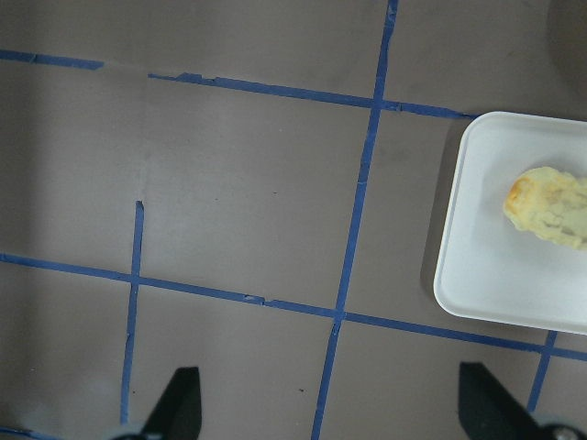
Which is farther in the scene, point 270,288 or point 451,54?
point 270,288

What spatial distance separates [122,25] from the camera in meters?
0.46

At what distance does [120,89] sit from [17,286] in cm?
28.0

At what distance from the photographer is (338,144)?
0.46m

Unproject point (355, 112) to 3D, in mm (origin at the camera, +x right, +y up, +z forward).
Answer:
(64, 114, 452)

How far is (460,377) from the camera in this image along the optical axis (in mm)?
144

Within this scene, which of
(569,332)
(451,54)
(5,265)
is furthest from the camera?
(5,265)

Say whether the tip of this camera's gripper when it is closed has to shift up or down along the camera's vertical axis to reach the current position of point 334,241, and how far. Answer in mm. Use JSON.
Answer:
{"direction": "up", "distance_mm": 33}

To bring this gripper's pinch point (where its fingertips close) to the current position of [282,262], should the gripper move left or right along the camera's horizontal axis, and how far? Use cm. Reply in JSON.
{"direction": "left", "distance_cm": 2.7}

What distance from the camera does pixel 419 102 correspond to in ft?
1.46

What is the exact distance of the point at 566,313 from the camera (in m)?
0.47

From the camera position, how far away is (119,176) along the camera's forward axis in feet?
1.61

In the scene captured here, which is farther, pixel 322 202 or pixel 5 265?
pixel 5 265

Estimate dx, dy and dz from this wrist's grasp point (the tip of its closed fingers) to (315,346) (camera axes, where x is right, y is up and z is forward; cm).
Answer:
(1.1, -9.2, 34.5)

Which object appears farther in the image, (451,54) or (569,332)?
(569,332)

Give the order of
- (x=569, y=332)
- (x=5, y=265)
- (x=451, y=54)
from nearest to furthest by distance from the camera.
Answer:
(x=451, y=54)
(x=569, y=332)
(x=5, y=265)

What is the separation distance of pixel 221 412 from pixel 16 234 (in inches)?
13.14

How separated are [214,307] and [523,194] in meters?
0.36

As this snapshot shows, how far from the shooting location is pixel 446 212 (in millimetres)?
462

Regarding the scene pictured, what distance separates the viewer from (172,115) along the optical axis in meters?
0.47

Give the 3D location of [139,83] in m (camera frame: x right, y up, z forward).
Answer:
(-0.171, 0.150, 0.468)

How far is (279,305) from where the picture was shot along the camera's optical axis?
499 millimetres

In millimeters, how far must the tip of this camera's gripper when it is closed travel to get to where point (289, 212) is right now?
326

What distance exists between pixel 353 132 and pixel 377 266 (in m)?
0.15

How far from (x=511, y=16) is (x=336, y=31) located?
17.3 centimetres

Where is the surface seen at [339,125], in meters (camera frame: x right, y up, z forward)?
(0.047, 0.102, 0.456)

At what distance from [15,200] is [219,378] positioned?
326 mm
